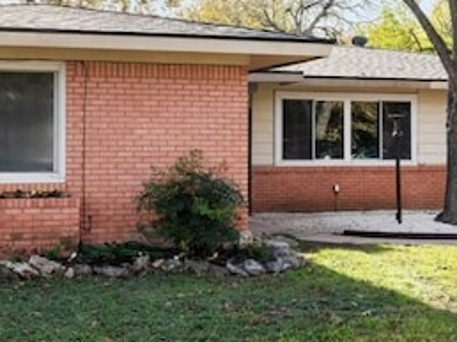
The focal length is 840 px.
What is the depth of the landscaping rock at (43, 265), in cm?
890.6
